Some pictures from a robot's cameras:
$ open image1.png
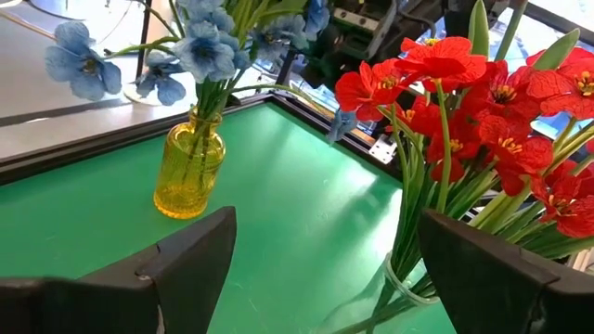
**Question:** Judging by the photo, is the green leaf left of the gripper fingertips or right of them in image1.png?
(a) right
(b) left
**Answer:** (a) right

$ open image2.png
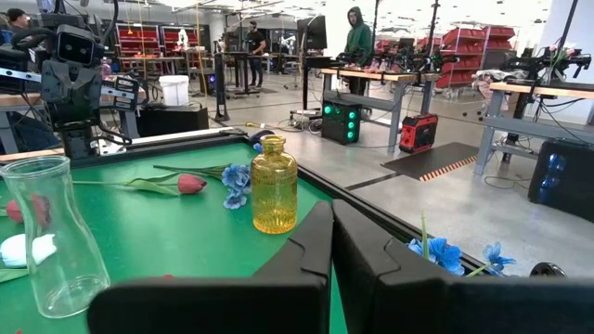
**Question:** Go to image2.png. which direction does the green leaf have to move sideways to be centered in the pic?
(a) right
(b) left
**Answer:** (a) right

